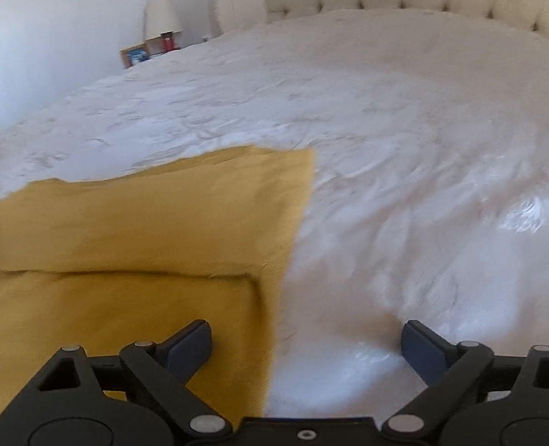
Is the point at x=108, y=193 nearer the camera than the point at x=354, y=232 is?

no

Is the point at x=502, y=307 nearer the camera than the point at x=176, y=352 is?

no

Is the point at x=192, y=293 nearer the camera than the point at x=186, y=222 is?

yes

